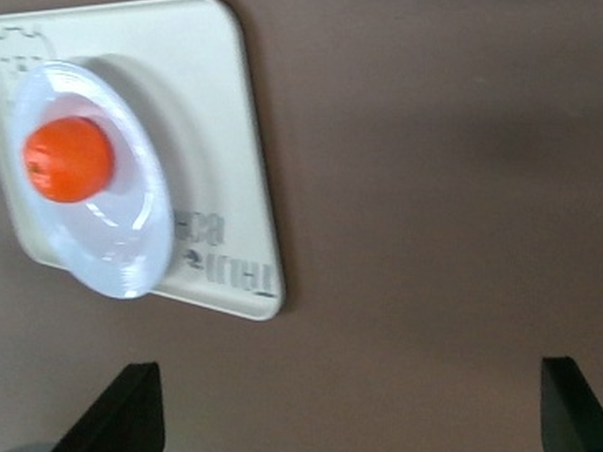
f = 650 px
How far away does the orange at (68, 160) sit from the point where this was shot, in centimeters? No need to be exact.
54

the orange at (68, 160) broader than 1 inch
Yes.

